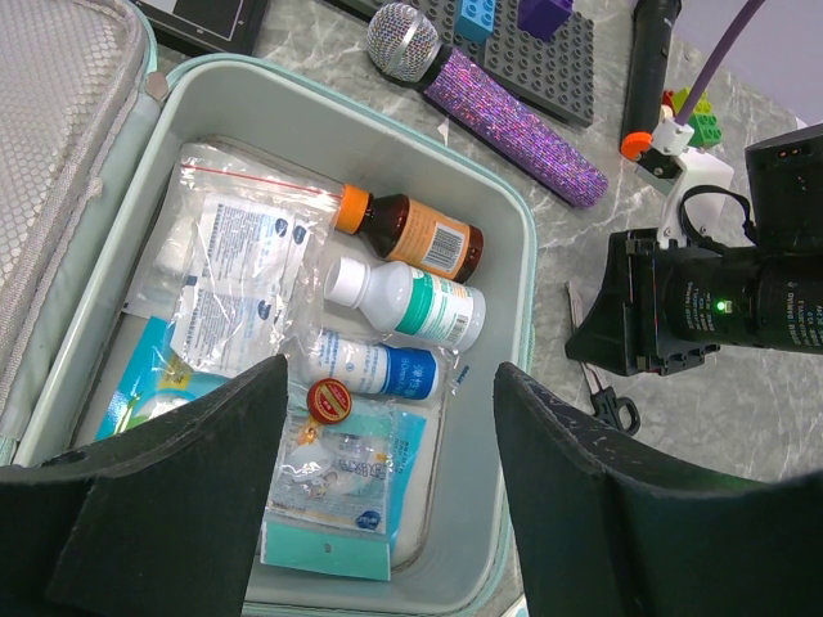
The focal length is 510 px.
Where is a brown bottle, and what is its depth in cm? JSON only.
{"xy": [406, 232], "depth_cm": 32.0}
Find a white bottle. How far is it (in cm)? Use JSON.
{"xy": [401, 298], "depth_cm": 30.6}
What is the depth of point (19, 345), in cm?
18.0
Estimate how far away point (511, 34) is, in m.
0.46
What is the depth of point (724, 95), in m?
0.67
